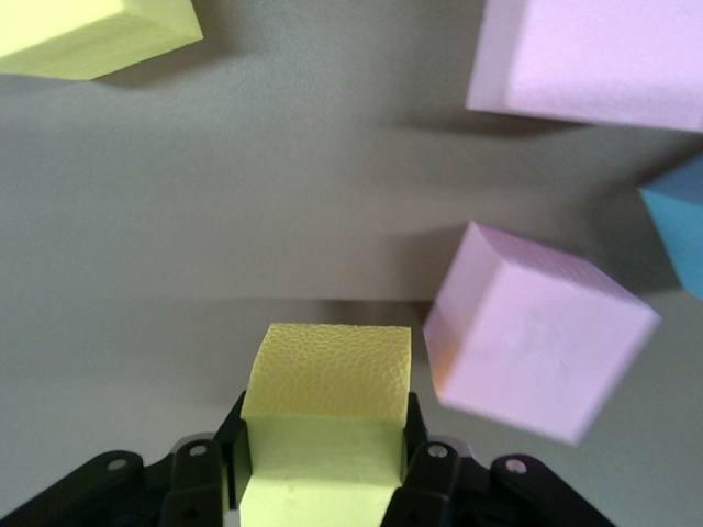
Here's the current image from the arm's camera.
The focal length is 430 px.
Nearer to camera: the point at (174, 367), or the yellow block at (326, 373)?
The yellow block at (326, 373) sits closer.
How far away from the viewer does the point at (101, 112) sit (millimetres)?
I'd say 202 millimetres.
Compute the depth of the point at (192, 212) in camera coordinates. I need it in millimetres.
That's 216 millimetres.
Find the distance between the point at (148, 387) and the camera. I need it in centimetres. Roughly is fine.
It's roughly 26 centimetres from the lens.
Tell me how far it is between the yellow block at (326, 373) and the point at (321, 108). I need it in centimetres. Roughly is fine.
Best guess: 12 centimetres.
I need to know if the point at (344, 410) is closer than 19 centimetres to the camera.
yes
